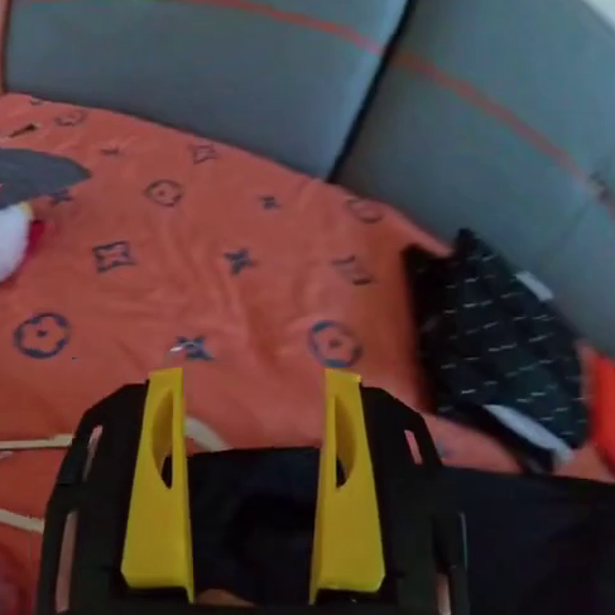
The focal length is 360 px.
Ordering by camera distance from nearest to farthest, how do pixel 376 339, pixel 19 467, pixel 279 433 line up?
pixel 19 467, pixel 279 433, pixel 376 339

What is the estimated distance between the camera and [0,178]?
27.0 centimetres

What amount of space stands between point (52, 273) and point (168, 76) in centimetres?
48.2

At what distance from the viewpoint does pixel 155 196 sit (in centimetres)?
48.6

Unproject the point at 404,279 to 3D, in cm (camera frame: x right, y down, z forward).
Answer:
(15.1, -4.5, 55.2)

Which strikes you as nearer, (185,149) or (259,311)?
(259,311)

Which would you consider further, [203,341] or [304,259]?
[304,259]

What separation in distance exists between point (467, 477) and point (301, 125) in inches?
24.30

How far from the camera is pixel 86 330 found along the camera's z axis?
31.1cm

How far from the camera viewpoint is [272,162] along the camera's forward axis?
2.147 ft

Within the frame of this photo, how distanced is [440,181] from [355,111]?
0.646 ft

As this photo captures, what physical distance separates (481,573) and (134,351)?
0.429 m

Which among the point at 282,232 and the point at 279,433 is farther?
the point at 282,232

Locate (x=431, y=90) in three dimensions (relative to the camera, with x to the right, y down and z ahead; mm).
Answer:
(227, -380, 559)

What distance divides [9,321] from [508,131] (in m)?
0.797

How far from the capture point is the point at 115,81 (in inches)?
23.37

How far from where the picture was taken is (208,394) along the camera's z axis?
0.316m

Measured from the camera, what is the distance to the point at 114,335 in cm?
31.9

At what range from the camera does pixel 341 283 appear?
19.40 inches

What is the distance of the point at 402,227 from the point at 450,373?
34.7cm

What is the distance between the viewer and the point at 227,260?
0.445 meters

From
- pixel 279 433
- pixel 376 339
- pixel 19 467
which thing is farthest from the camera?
pixel 376 339

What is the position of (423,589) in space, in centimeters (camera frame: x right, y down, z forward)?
(2.6, 5.4, 5.5)
